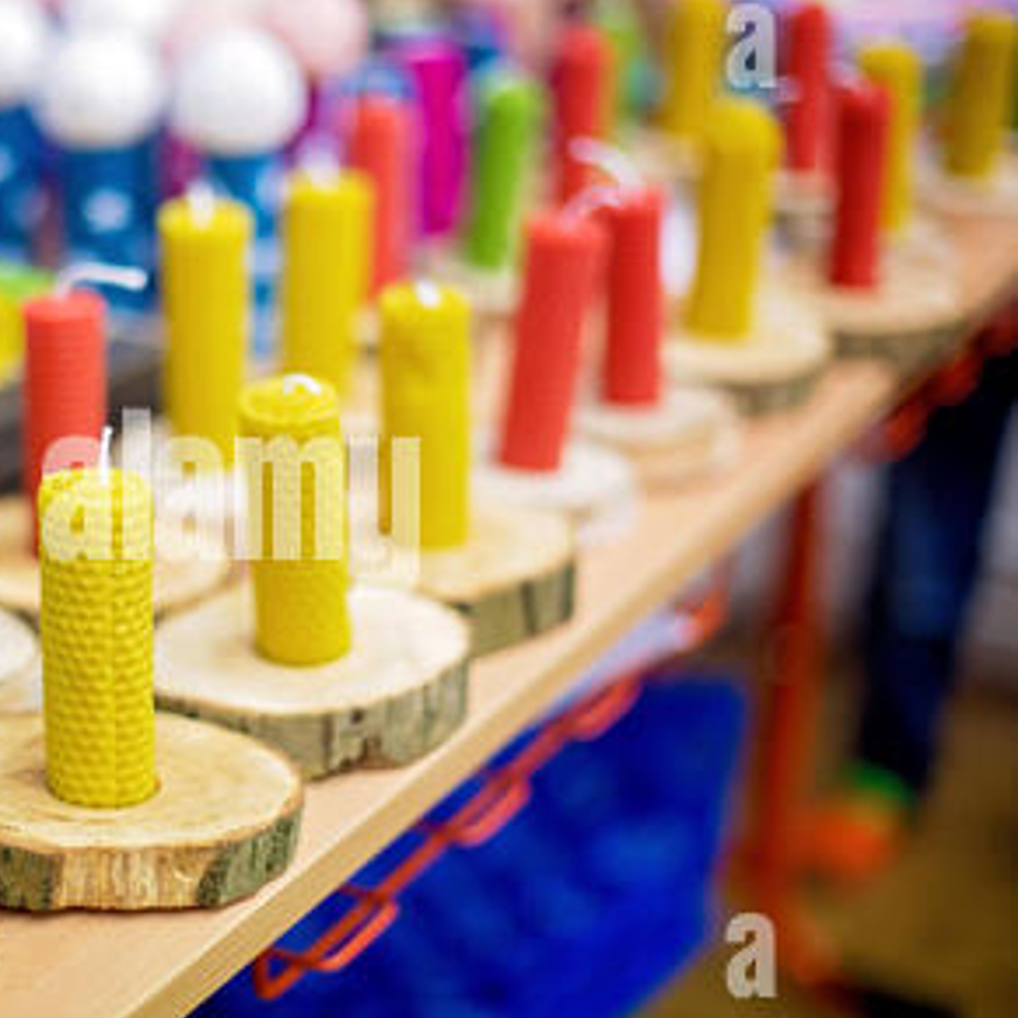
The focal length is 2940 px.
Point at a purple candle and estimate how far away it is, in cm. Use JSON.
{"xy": [439, 127], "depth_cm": 135.6}
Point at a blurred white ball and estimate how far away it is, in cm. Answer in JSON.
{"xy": [239, 92], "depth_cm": 122.4}
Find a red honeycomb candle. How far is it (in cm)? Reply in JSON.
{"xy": [550, 337], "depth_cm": 107.7}
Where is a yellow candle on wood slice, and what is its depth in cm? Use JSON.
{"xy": [96, 634], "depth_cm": 85.5}
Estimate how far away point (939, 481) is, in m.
1.62
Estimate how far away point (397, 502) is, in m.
1.03
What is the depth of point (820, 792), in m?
1.81
